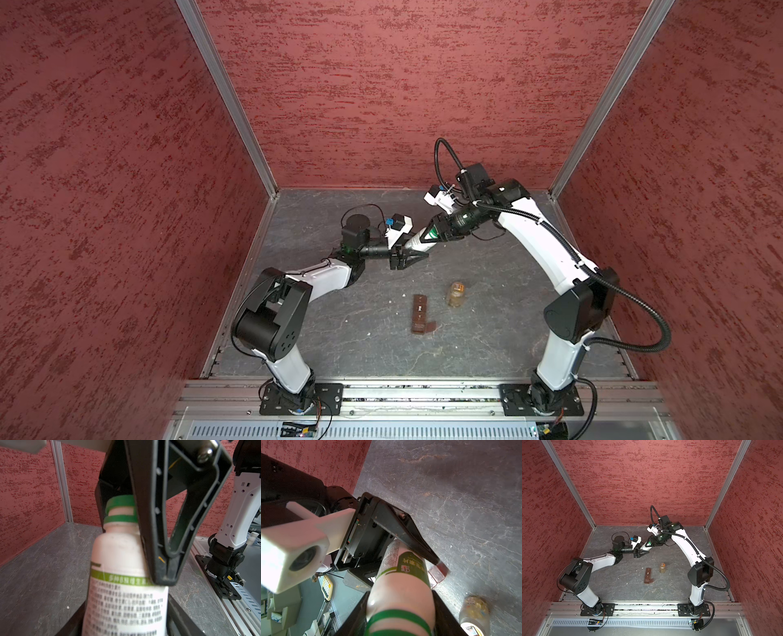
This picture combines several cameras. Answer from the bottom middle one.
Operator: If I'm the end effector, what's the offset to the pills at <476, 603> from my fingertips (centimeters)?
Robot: 17.0 cm to the right / 14.1 cm down / 8.5 cm forward
